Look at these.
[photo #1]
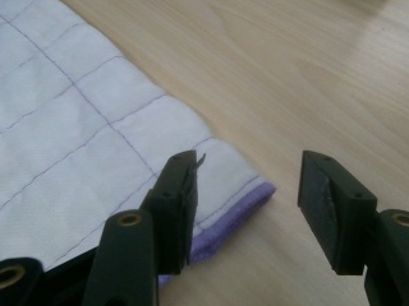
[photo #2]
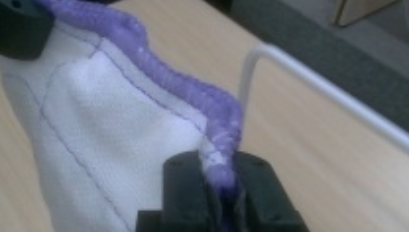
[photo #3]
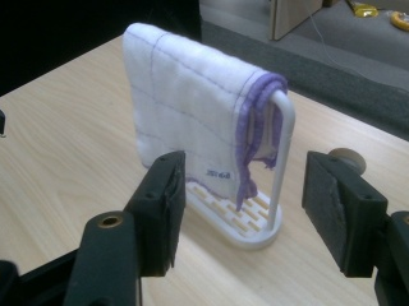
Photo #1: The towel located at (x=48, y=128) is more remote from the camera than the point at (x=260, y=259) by 5.3 cm.
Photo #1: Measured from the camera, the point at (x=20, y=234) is 15.5 cm away.
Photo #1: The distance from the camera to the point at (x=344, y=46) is 18.9 cm.
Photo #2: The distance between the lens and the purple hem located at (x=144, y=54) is 11.4 cm.
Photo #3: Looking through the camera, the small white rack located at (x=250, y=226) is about 30.0 cm away.
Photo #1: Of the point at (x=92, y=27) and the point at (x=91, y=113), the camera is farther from the point at (x=92, y=27).
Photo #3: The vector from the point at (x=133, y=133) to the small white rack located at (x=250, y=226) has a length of 23.1 cm.
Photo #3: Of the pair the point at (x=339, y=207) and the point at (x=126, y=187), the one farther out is the point at (x=126, y=187).
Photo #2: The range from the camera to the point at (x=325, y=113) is 51.5 cm.
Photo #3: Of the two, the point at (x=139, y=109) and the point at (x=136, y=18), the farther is the point at (x=136, y=18).
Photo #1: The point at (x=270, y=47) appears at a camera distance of 19.6 cm.
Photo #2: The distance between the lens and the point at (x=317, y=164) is 45.6 cm.
